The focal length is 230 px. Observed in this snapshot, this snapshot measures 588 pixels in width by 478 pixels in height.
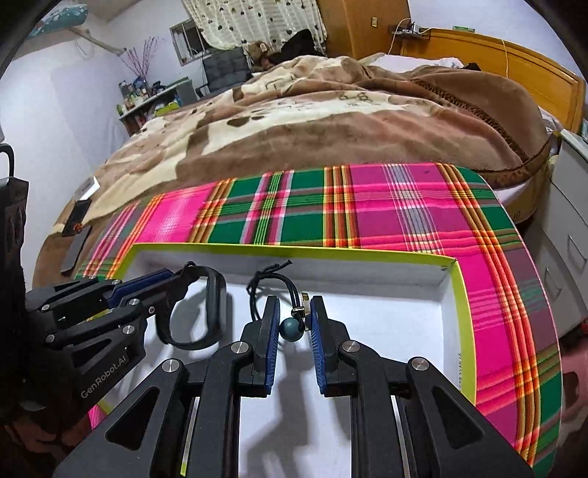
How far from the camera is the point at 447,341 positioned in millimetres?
108

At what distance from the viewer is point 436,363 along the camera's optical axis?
4.16 inches

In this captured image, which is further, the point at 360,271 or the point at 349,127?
the point at 349,127

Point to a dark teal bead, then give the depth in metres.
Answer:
[288,327], 0.125 metres

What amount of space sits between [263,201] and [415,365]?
212mm

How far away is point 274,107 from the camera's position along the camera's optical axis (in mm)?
646

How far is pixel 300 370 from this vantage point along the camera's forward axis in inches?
4.84

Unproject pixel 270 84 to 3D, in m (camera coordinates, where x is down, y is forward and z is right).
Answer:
(-0.801, 0.902, -0.110)

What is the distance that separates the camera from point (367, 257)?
0.135 meters

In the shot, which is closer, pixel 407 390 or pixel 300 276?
pixel 407 390

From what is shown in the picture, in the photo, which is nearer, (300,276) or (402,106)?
(300,276)

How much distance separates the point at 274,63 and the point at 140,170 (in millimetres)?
1821

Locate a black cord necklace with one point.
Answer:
[273,281]

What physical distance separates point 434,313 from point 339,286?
0.072 metres

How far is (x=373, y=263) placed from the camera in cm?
13.5

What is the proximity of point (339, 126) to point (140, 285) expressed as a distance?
0.498m

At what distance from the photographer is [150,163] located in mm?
567

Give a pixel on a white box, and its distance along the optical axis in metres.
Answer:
(385, 316), 0.134 metres

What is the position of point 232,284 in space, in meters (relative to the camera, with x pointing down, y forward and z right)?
(0.030, 0.174, -0.048)

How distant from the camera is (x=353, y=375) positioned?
0.066 metres
